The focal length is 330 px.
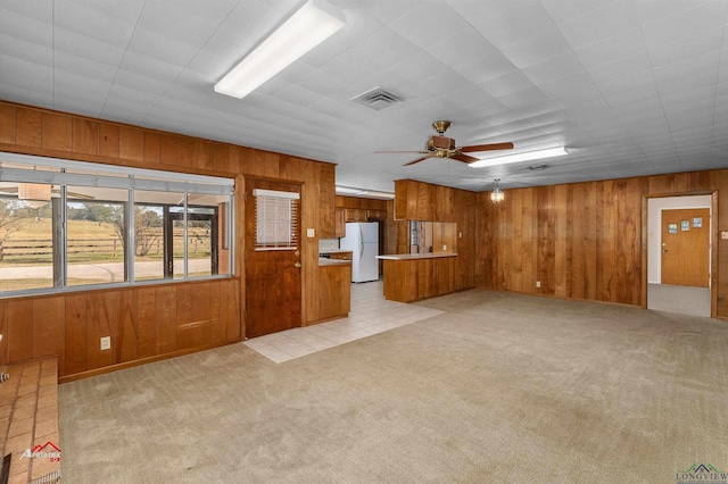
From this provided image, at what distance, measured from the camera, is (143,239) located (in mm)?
3588

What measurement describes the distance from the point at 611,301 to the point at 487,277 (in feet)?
8.34

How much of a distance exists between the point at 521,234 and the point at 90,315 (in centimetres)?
779

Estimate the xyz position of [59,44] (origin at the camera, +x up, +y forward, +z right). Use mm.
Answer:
(1177, 1971, -1814)

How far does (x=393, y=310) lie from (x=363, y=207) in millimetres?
4563

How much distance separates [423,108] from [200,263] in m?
3.10

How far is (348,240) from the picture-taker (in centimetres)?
929

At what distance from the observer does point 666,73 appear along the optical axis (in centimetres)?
229

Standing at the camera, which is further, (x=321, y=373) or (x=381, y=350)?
(x=381, y=350)

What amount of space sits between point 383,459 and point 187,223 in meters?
3.27

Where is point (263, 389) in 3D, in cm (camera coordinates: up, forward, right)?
(-129, 290, -88)

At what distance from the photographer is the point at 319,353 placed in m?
3.76

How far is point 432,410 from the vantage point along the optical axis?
255 cm

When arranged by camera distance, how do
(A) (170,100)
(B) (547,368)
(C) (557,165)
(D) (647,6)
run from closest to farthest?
(D) (647,6) → (A) (170,100) → (B) (547,368) → (C) (557,165)

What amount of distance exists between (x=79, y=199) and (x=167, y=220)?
2.68 ft

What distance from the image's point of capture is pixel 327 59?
2.14 m

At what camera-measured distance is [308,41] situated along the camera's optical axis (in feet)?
5.96

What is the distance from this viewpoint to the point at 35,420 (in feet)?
6.85

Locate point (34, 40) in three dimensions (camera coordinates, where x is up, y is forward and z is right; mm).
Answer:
(1170, 1916, -1909)

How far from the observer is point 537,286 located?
7430 mm

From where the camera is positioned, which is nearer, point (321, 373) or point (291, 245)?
point (321, 373)

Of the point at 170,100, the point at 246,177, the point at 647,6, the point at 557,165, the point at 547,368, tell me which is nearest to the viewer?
the point at 647,6
